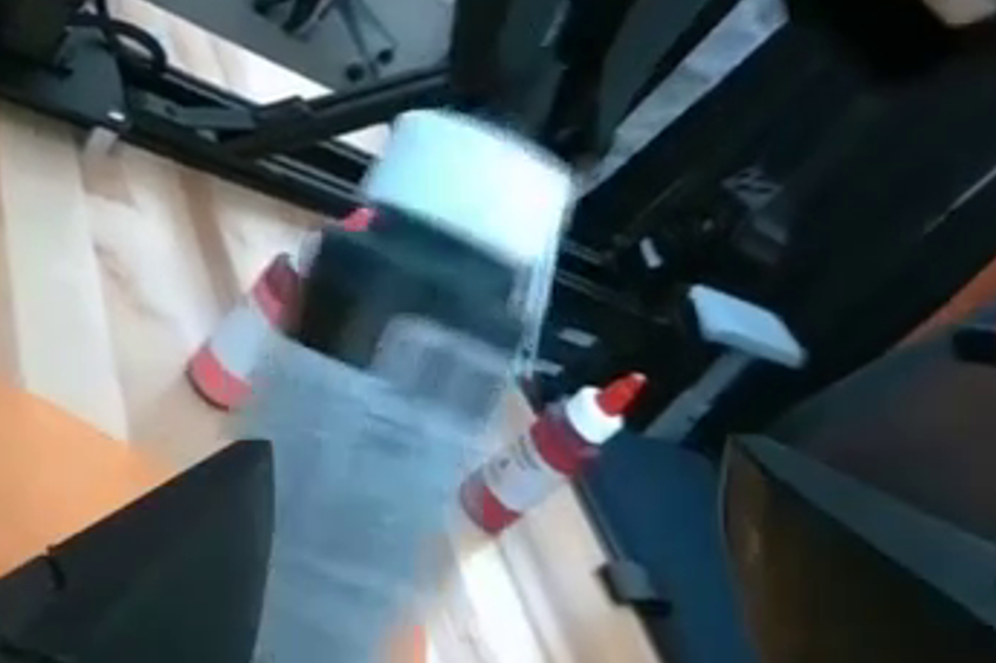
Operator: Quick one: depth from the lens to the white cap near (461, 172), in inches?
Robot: 4.9 inches
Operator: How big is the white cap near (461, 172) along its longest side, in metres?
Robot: 0.027 metres
